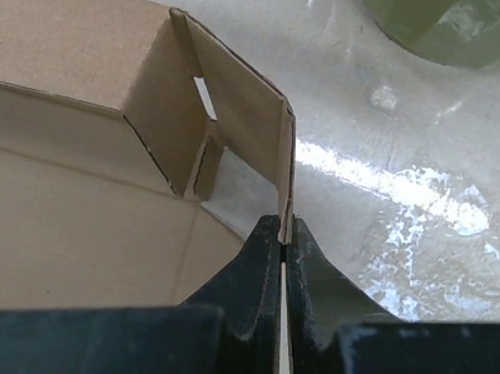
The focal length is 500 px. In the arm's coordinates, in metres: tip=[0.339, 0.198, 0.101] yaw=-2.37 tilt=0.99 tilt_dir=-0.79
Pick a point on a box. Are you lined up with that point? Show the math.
Box: pixel (50, 144)
Spot straight below the gripper: (285, 226)
Offset right in the image: about -0.112 m
Offset up in the image: about 0.039 m
Image right, in the arm's axes = (cos(yaw), sin(yaw)) = (cos(-2.37), sin(-2.37)) = (-0.717, -0.697)
Image up, in the arm's axes = (-sin(yaw), cos(yaw)) = (0.697, -0.717)
Move = offset right * image right + offset up * image up = -0.112 * (-0.717, -0.697) + 0.039 * (0.697, -0.717) = (0.107, 0.050) m
Target = tip + move = (0.339, 0.198) + (0.107, 0.050) = (0.446, 0.248) m
Length of the move = sqrt(0.107^2 + 0.050^2) = 0.118 m
Lined up (within 0.02 m)? 0.118 >= 0.02, so no
